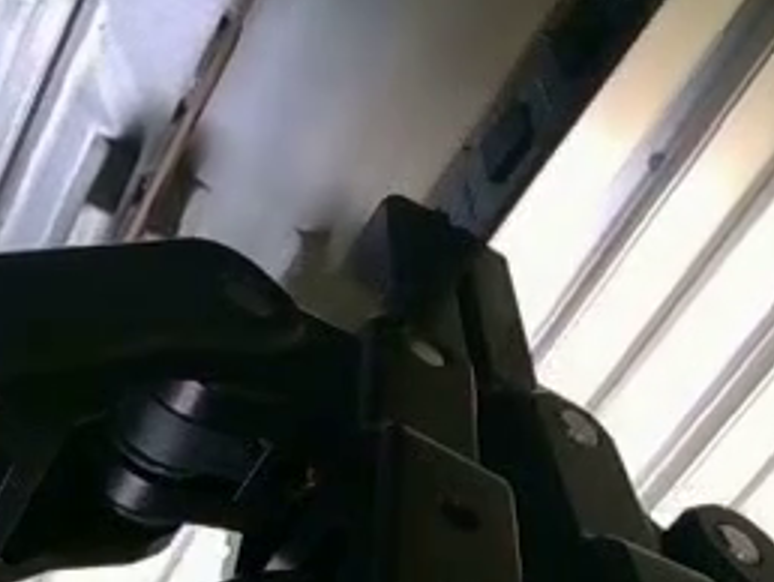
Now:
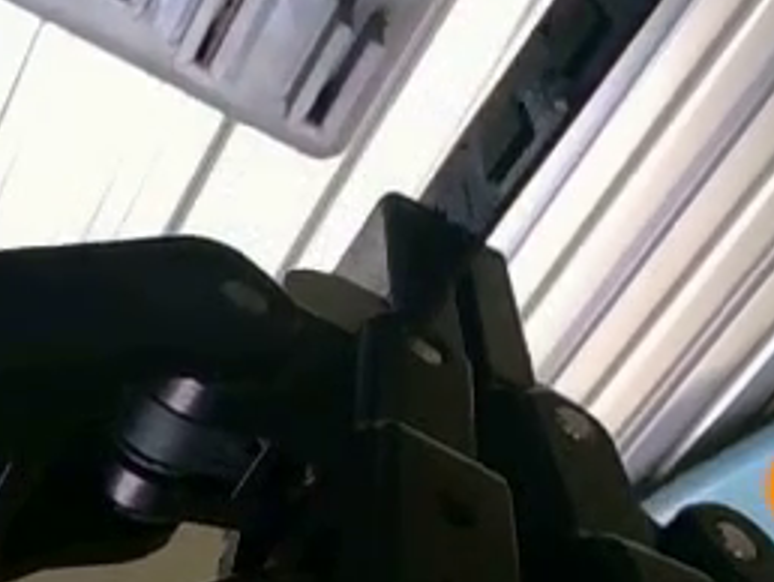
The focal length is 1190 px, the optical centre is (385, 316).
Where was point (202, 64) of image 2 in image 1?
hidden
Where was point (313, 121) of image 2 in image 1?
hidden
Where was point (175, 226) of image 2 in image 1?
hidden
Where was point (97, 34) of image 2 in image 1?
out of view
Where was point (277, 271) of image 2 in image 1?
out of view
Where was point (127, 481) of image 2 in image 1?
on the gripper
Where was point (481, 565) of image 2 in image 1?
on the gripper
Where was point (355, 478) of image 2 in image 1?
on the gripper
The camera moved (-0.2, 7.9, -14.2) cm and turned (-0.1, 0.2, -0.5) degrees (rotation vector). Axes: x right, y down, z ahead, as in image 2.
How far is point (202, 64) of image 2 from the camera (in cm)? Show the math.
In image 1: hidden, so can't triangulate
Depth by eye ≈ 33.3 cm
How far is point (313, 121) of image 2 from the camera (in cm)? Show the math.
In image 1: hidden, so can't triangulate
Depth by eye ≈ 34.3 cm
